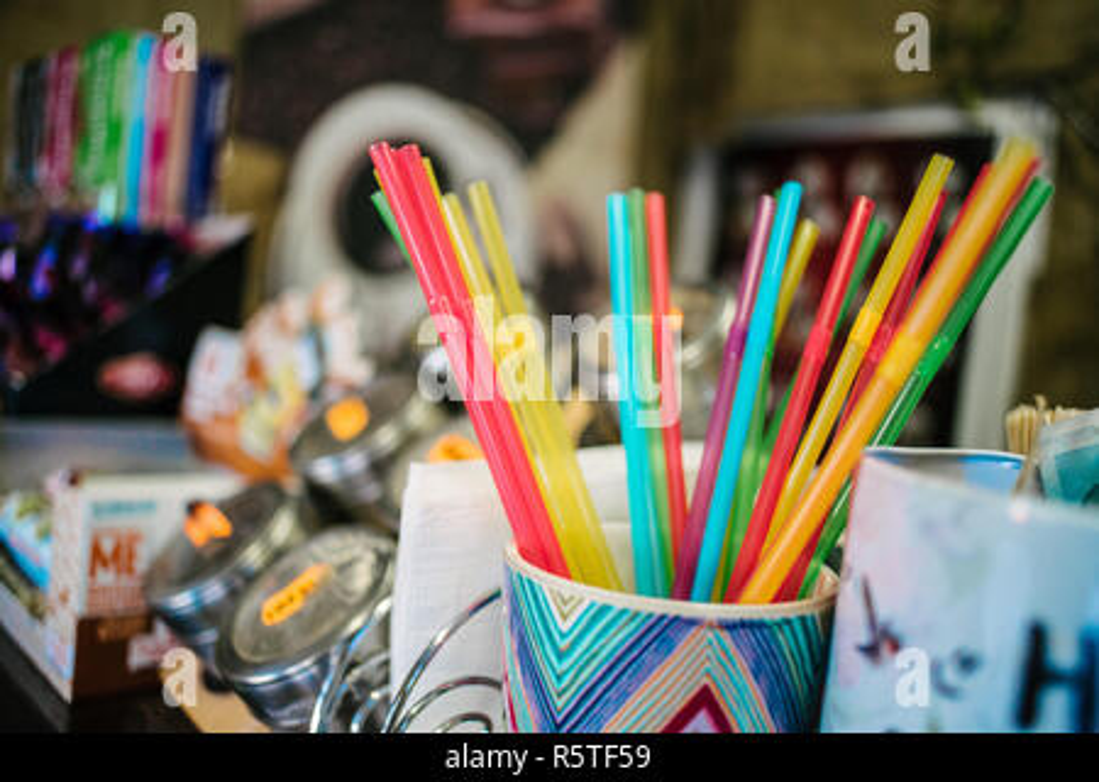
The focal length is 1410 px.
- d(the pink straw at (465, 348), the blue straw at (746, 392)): 2.9 in
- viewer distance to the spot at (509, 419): 14.8 in
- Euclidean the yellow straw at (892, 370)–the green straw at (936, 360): 0.7 in
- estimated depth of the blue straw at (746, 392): 14.5 in
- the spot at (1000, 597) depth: 12.2 in
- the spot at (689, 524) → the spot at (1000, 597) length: 3.7 in
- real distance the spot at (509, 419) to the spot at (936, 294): 4.5 in
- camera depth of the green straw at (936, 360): 14.2 in
